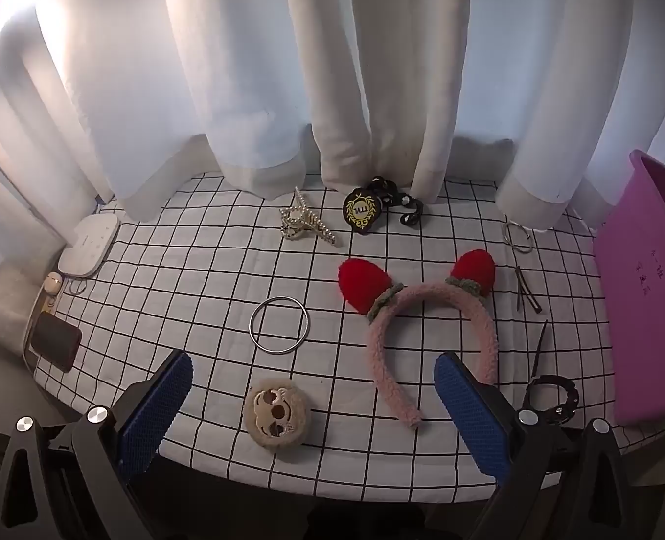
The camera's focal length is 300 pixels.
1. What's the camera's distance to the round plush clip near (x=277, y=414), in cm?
25.7 cm
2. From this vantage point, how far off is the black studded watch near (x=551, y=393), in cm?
26.0 cm
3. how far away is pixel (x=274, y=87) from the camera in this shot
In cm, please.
30.2 cm
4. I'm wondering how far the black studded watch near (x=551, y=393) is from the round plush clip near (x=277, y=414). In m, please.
0.311 m
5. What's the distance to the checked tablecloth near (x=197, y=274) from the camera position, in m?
0.385 m
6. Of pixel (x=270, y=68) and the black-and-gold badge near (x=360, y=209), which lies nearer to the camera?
pixel (x=270, y=68)
